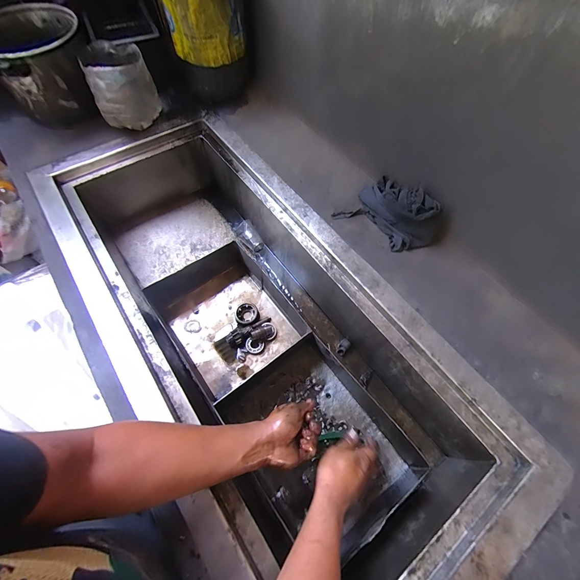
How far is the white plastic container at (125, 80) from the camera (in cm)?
78.4
